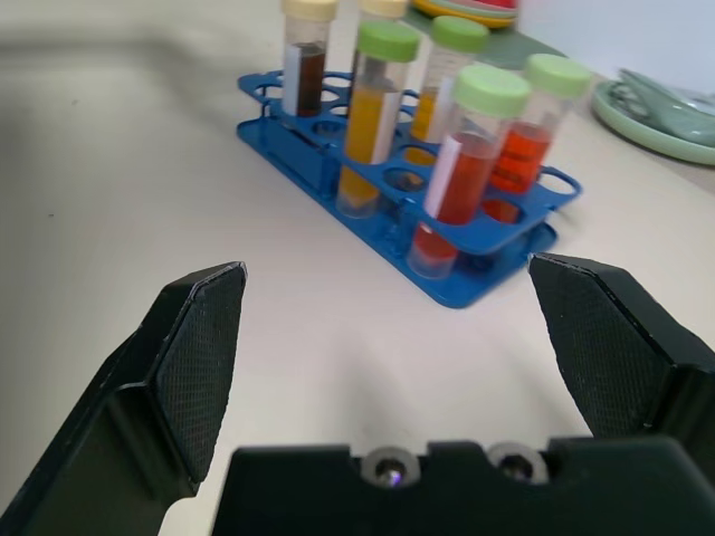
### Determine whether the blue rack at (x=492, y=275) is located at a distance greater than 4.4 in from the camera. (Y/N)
Y

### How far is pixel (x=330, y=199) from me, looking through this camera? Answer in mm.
about 297 mm

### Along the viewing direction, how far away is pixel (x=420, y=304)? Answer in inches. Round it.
about 10 in

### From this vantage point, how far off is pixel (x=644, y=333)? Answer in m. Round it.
about 0.07 m

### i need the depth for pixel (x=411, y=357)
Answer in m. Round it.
about 0.22 m

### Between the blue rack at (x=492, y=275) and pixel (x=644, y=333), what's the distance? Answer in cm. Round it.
about 21 cm

